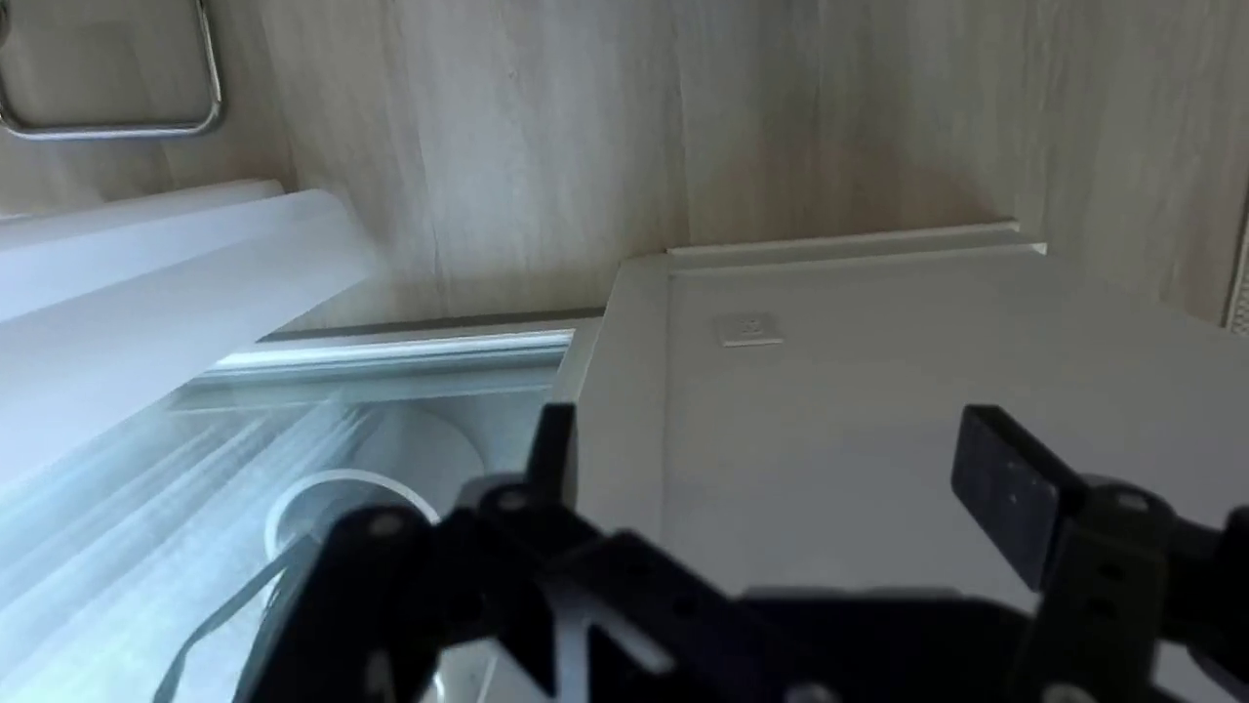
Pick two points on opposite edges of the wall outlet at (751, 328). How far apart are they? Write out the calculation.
Actual size: about 7.2 cm
Edge pixels: (716, 331), (777, 327)
Size in pixels = sqrt((777 - 716)^2 + (331 - 327)^2) = 61 px
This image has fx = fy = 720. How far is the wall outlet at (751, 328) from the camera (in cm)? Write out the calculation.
Distance from the camera = focal length * actual size / size in pixels = 720 * 7.2 / 61 = 85.0 cm
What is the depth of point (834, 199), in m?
1.209
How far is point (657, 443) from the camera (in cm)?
58.2
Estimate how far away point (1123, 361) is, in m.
0.671
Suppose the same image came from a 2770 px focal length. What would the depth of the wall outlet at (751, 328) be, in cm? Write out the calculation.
Distance from the camera = focal length * actual size / size in pixels = 2770 * 7.2 / 61 = 327.0 cm
